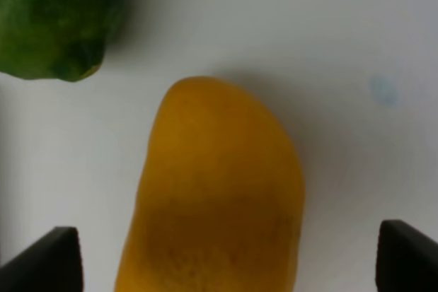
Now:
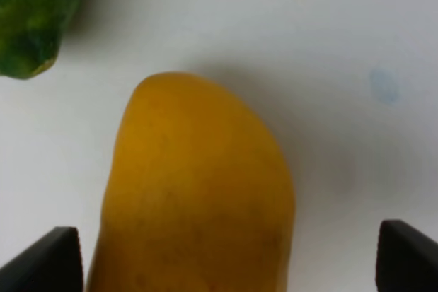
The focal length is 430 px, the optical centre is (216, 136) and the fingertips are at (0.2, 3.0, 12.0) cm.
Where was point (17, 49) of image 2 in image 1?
[70, 56]
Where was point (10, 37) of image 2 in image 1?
[66, 45]
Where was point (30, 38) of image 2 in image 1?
[81, 47]
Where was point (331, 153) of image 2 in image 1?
[337, 150]
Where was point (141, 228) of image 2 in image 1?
[172, 206]
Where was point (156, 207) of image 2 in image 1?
[186, 188]
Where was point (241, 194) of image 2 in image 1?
[258, 176]
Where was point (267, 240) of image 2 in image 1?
[279, 219]
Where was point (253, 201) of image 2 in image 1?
[269, 182]
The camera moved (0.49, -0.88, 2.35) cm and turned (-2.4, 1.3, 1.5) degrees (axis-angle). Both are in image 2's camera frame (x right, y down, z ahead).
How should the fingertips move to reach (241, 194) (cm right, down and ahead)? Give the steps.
In image 1: (258, 176)
Lens distortion: small
Without the rotation = (258, 176) rotated by (2.4, -1.3, -1.5) degrees = (249, 157)
Parallax in y = 157 - 194 = -37 px
Pixels from centre = 157 - 136 = 21 px
Depth = (focal length * move down - pixels from centre * move ahead) / parallax = (430 * (-0.88) - 21 * 2.35) / (-37) = (-378.4 - 49.35) / (-37) = -427.75 / (-37) = 11.6 cm
Right of the camera = (x - centre x) * depth / focal length = (241 - 216) * 11.6 / 430 = 0.7 cm
Down from the camera = (y - centre y) * depth / focal length = (194 - 136) * 11.6 / 430 = 1.6 cm
Offset = (right, down, depth) - fingertips = (0.7, 1.6, 11.6) - (0.2, 3.0, 12.0) = (0.5, -1.4, -0.4) cm
Between the fingers? maybe
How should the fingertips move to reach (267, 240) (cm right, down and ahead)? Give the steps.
In image 1: (279, 219)
Lens distortion: small
Without the rotation = (279, 219) rotated by (2.4, -1.3, -1.5) degrees = (271, 199)
Parallax in y = 199 - 240 = -41 px
Pixels from centre = 199 - 136 = 63 px
Depth = (focal length * move down - pixels from centre * move ahead) / parallax = (430 * (-0.88) - 63 * 2.35) / (-41) = (-378.4 - 148.05) / (-41) = -526.45 / (-41) = 12.8 cm
Right of the camera = (x - centre x) * depth / focal length = (267 - 216) * 12.8 / 430 = 1.5 cm
Down from the camera = (y - centre y) * depth / focal length = (240 - 136) * 12.8 / 430 = 3.1 cm
Offset = (right, down, depth) - fingertips = (1.5, 3.1, 12.8) - (0.2, 3.0, 12.0) = (1.3, 0.1, 0.8) cm
Between the fingers? maybe
